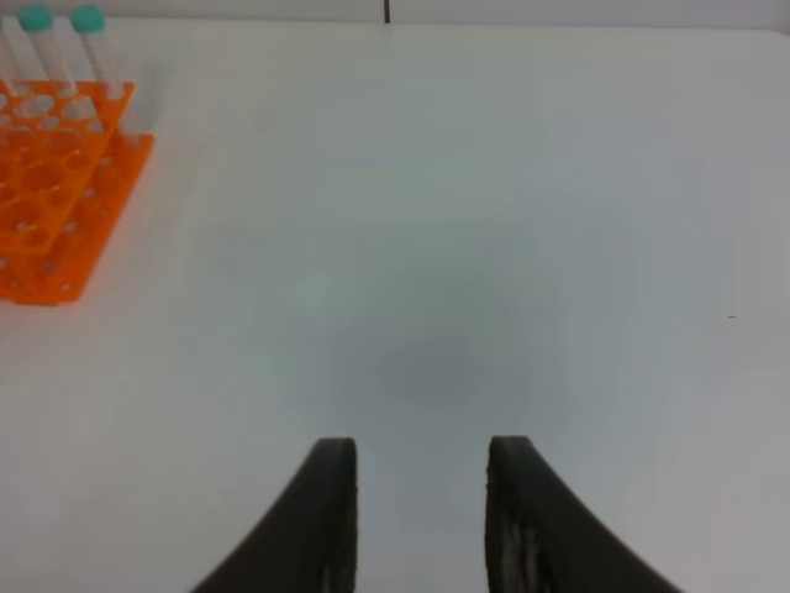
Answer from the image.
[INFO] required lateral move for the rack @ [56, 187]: left
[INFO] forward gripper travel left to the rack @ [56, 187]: 331 mm
